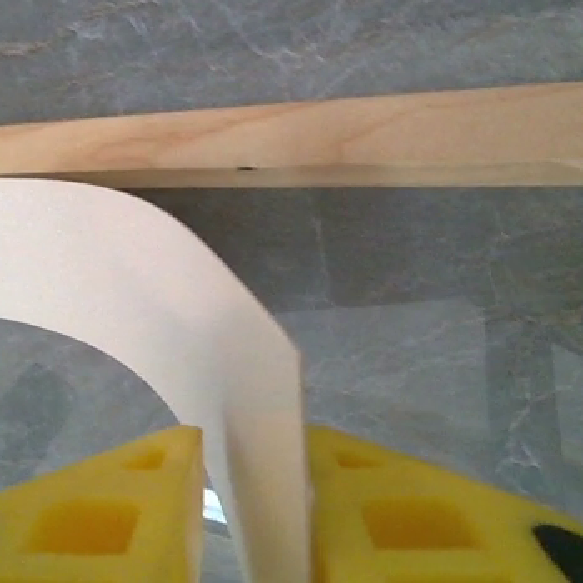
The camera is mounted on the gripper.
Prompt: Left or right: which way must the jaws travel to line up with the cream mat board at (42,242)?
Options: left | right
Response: left

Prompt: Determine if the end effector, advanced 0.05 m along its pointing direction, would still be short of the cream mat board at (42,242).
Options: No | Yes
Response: Yes

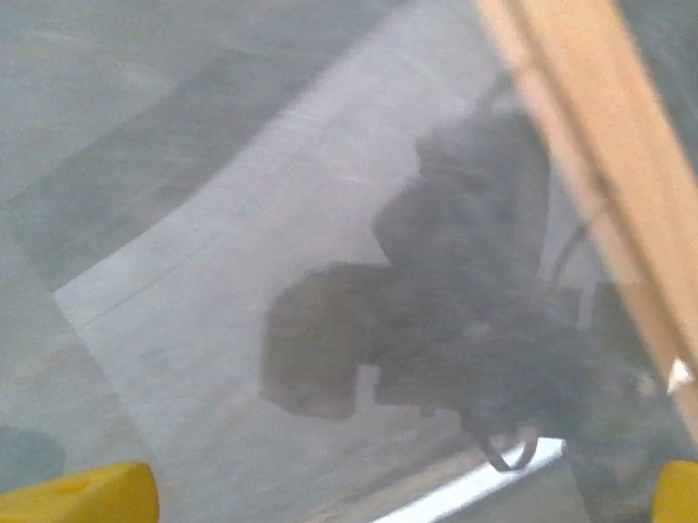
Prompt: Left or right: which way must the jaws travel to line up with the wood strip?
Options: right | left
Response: right

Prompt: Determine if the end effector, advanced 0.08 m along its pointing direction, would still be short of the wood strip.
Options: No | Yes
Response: No

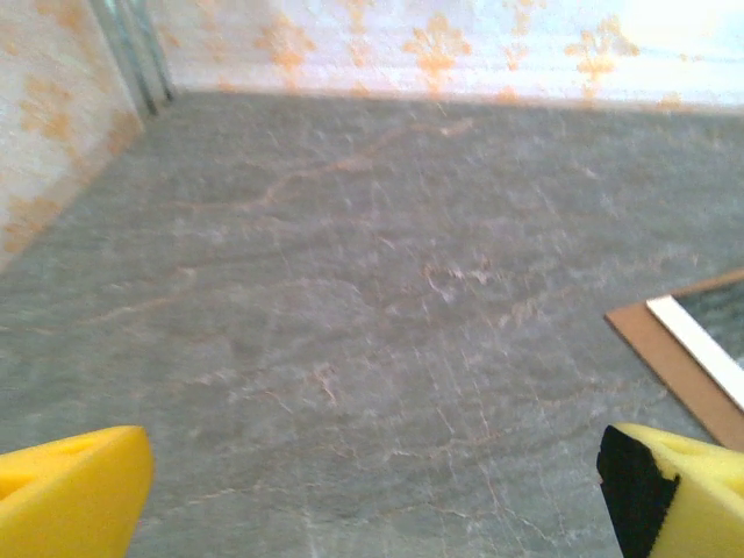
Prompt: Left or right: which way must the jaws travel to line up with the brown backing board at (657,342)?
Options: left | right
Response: right

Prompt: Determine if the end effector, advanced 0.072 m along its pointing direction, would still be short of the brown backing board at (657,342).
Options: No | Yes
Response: Yes

